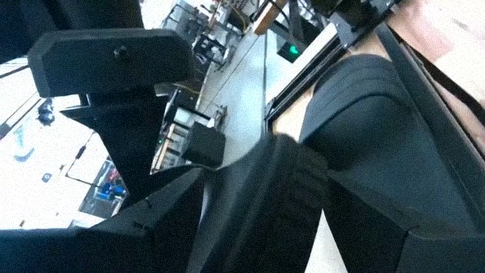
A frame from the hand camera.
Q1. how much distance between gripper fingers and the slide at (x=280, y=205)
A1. 32 millimeters.

